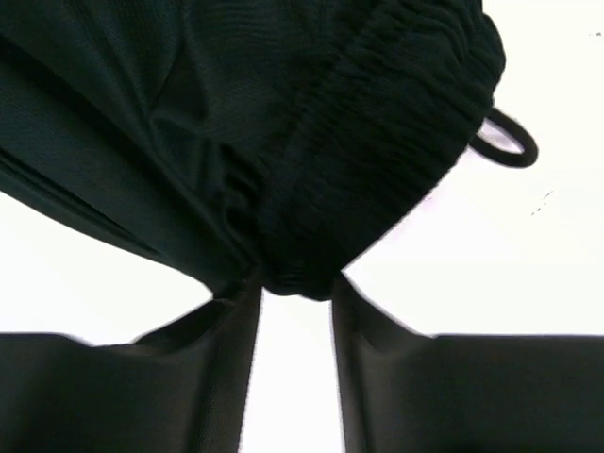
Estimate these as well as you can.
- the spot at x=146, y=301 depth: 0.207 meters.
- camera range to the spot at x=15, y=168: 0.154 meters.
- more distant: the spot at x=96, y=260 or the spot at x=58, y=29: The spot at x=96, y=260.
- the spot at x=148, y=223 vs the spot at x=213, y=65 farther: The spot at x=148, y=223.
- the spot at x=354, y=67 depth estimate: 0.125 meters.
